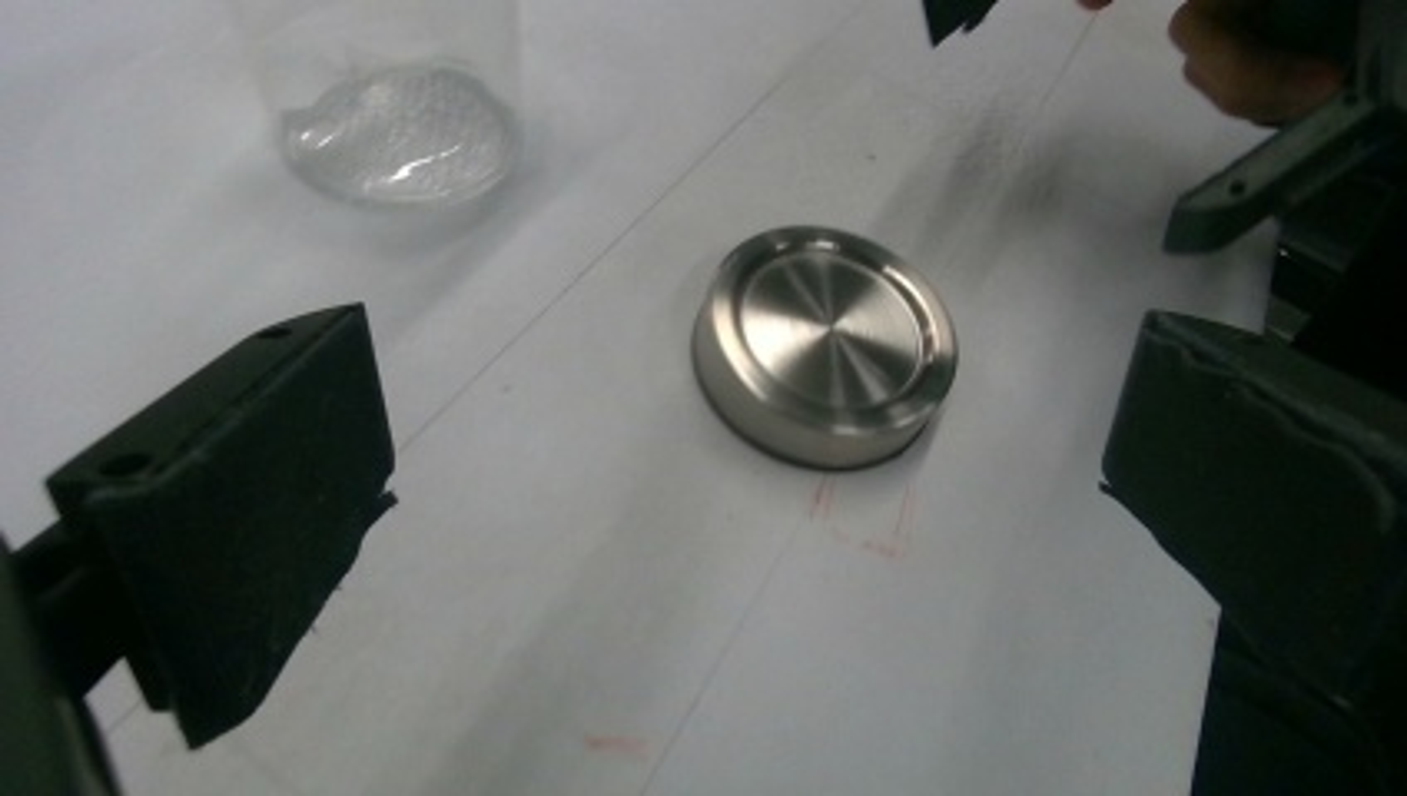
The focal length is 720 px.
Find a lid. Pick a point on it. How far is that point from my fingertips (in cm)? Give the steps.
Where the fingertips would meet: at (735, 367), depth ~ 10.8 cm
Lid: at (824, 346), depth ~ 19.4 cm
Ahead = object depth - fingertip depth = 19.4 - 10.8 = 8.6 cm
Right of the fingertips ~ 2.8 cm
Down from the fingertips ~ -0.9 cm
Total distance = sqrt(ahead**2 + right**2 + down**2) = sqrt(8.6**2 + 2.8**2 + (-0.9)**2) = 9.1 cm
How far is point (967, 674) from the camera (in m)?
0.172
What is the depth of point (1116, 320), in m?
0.248
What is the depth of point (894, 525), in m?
0.190
